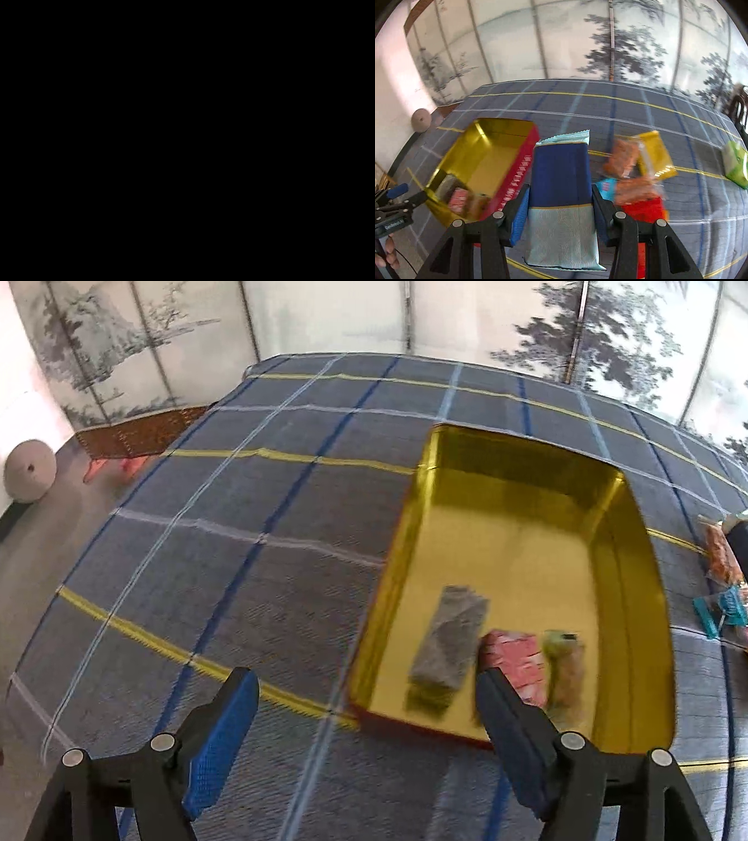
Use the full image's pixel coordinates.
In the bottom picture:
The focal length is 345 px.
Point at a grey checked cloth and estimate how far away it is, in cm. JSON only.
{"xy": [234, 559], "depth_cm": 25.1}
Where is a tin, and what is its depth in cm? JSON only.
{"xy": [642, 592], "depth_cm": 18.0}
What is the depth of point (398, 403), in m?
0.381
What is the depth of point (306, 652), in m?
0.204
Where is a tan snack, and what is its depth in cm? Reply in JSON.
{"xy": [566, 670], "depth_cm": 17.2}
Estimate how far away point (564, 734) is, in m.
0.069
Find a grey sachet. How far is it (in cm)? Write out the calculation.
Pixel: (448, 643)
Edge pixels: (427, 629), (476, 649)
Apparent span = √((476 − 427)² + (649 − 629)²) = 53 px
Actual span ≈ 2.6 cm
Distance from the camera = focal length × actual span / apparent span = 345 × 2.6 / 53 = 16.9 cm
